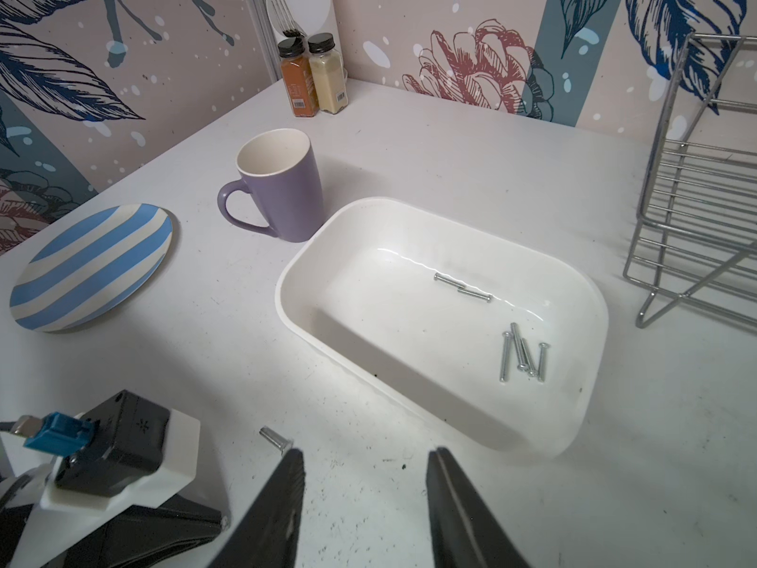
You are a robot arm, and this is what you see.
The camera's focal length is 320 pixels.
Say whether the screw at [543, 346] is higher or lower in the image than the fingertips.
higher
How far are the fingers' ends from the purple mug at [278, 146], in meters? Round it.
roughly 0.35 m
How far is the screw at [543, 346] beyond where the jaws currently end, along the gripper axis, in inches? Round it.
roughly 7 in
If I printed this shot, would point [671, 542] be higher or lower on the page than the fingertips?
lower
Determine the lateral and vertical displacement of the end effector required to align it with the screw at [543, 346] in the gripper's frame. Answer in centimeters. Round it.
right 16 cm; down 8 cm
